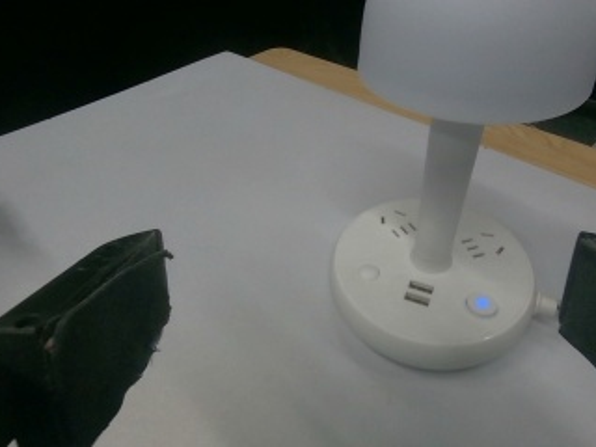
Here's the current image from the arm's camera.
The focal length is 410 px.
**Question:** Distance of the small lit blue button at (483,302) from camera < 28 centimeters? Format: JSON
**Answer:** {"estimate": true}

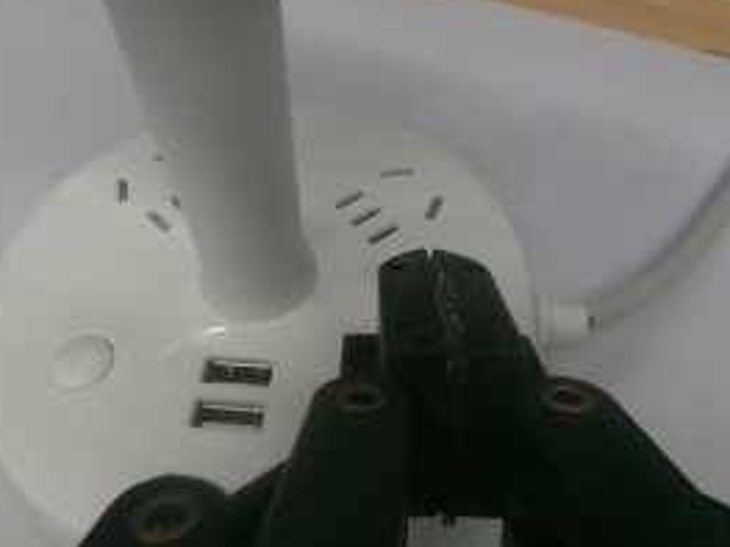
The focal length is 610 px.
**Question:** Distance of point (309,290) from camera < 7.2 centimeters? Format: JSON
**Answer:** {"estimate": false}

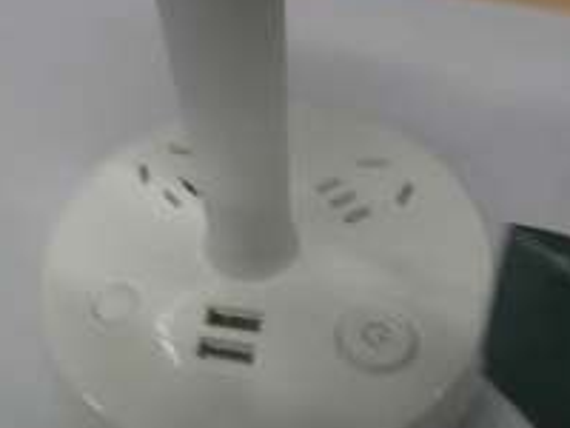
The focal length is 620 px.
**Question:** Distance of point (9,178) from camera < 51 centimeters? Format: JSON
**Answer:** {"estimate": true}

